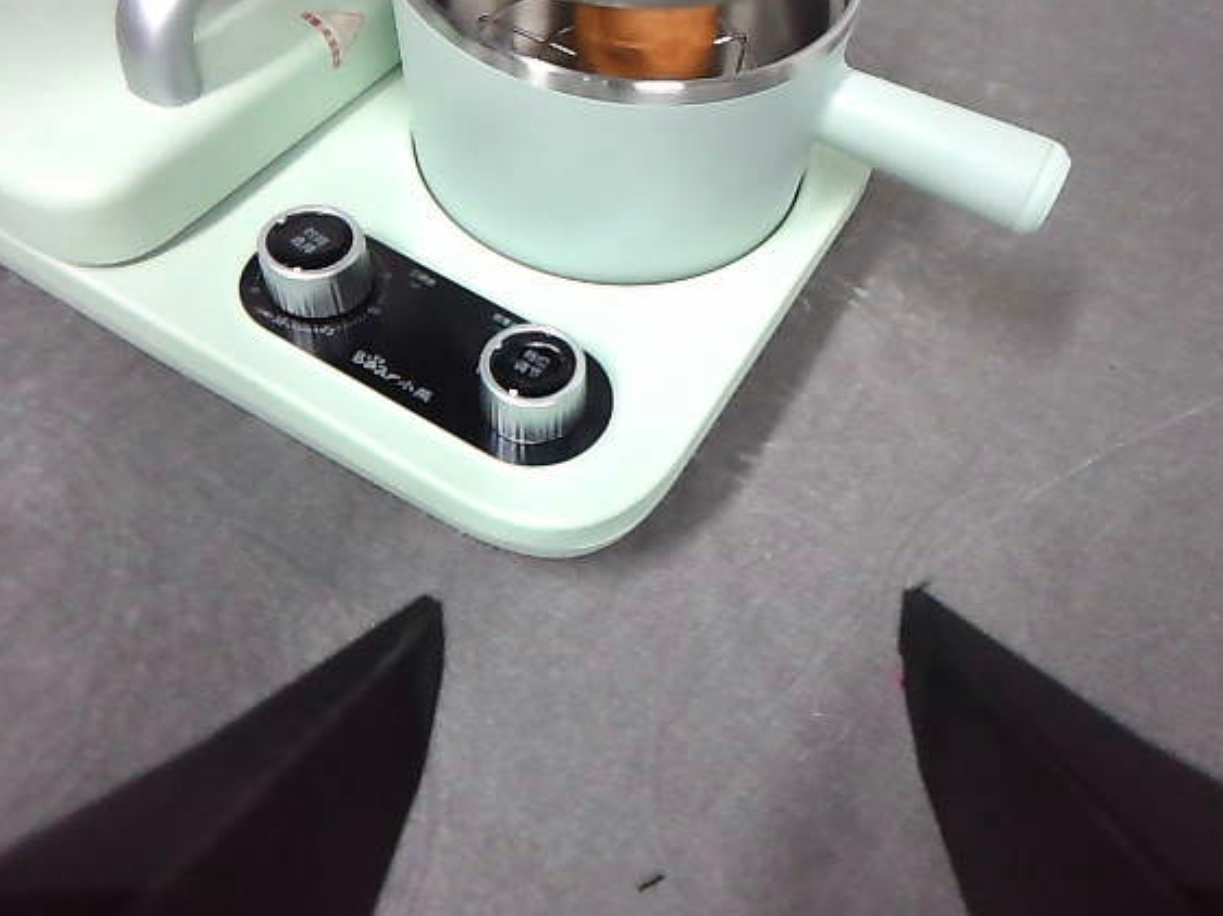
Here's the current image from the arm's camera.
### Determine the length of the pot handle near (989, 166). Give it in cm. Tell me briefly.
Around 7.9cm, longest side.

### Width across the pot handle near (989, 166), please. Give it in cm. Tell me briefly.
2.9cm wide.

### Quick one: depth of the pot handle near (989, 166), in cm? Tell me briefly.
31.4cm from the camera.

